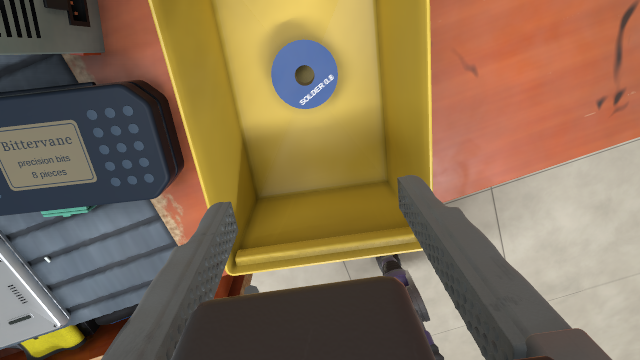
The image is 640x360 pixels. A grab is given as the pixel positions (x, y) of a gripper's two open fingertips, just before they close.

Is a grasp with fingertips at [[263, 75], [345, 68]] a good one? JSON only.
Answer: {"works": true}

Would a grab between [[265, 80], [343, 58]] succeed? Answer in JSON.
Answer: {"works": true}

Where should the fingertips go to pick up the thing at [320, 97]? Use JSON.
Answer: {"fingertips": [[266, 87], [344, 61]]}

